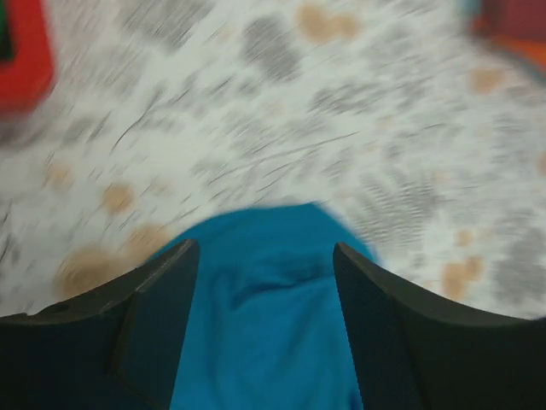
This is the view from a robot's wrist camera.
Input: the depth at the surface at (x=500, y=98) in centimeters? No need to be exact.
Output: It's about 52 cm away.
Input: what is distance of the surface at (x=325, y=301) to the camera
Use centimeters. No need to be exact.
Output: Its depth is about 30 cm.
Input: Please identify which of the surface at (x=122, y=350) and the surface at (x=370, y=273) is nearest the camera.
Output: Closer: the surface at (x=122, y=350)
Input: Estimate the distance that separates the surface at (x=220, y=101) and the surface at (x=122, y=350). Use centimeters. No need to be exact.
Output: Roughly 25 cm.
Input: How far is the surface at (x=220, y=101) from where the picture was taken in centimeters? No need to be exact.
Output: Around 29 cm.
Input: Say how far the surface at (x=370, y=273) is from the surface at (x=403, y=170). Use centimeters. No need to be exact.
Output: I get 33 cm.
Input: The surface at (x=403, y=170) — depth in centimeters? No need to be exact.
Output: It's roughly 39 cm from the lens.
